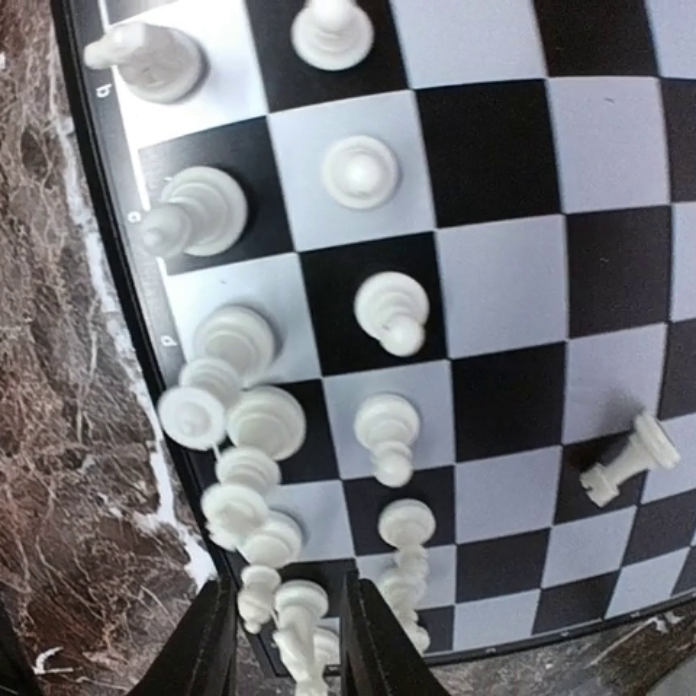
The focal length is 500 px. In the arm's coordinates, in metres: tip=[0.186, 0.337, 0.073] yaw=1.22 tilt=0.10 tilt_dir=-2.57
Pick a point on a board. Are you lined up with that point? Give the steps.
Board: at (576, 213)
Spot straight below the gripper: (301, 478)
Gap right in the picture ≈ 0.064 m
Gap up in the picture ≈ 0.075 m
Picture right, in the arm's axes = (cos(yaw), sin(yaw)) = (cos(1.22), sin(1.22)) = (0.344, 0.939)
Picture up, in the arm's axes = (-sin(yaw), cos(yaw)) = (-0.939, 0.344)
Move = gap right * picture right + gap up * picture up = 0.064 * (0.344, 0.939) + 0.075 * (-0.939, 0.344) = (-0.048, 0.086) m
Target = tip + move = (0.186, 0.337) + (-0.048, 0.086) = (0.138, 0.423) m
Length of the move = sqrt((-0.048)^2 + 0.086^2) = 0.098 m
Lined up (within 0.02 m)? 0.098 >= 0.02, so no
